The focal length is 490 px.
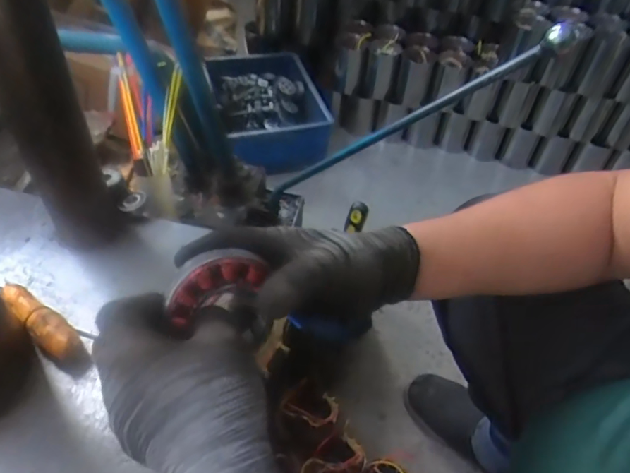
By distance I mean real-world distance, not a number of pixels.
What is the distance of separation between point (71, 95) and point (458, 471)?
0.794 meters

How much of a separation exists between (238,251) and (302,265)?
60mm

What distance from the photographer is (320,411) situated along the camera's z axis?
82.1 centimetres

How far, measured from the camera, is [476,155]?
1394 mm

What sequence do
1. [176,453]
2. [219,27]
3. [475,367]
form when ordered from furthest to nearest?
[219,27]
[475,367]
[176,453]

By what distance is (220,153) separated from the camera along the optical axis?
2.373 feet

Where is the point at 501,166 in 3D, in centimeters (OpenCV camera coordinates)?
(52.0, -19.4, 137.4)

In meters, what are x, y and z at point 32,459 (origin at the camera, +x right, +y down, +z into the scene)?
(-0.226, 0.178, 0.395)

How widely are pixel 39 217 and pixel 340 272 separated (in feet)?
1.371

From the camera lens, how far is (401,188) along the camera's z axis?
4.550ft

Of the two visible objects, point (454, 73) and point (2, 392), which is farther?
point (454, 73)

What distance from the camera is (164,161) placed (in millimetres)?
643

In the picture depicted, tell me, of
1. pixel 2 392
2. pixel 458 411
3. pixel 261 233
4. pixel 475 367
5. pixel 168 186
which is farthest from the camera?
pixel 458 411

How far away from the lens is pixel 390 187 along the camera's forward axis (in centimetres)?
138.4

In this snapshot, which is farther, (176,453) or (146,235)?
(146,235)

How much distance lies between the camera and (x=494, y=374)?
0.518 metres

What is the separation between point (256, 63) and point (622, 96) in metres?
0.961

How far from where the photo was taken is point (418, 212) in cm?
137.0

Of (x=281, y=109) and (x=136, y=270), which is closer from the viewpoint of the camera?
(x=136, y=270)

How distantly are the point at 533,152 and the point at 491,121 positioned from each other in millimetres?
142

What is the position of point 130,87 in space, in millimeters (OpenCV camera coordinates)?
(-233, -189, 626)

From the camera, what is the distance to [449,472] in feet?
2.710

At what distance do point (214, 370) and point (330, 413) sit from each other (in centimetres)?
55.3
